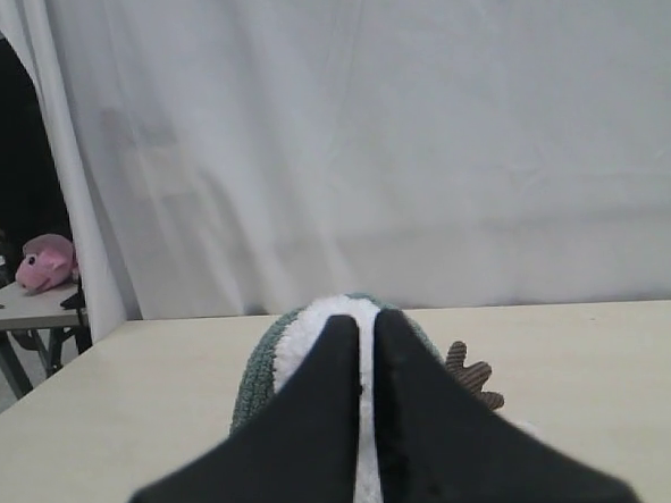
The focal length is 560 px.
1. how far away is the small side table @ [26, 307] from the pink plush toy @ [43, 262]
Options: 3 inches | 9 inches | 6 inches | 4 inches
4 inches
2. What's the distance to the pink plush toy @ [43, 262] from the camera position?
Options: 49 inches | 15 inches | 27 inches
49 inches
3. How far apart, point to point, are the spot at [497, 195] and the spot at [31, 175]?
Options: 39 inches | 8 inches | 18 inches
39 inches
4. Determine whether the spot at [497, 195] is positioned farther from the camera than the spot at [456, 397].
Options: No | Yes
Yes
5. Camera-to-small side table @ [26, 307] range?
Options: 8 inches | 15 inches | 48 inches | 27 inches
48 inches
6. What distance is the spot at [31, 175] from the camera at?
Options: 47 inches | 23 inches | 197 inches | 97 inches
47 inches
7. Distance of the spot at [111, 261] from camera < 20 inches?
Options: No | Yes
No
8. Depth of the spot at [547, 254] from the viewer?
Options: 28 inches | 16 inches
28 inches
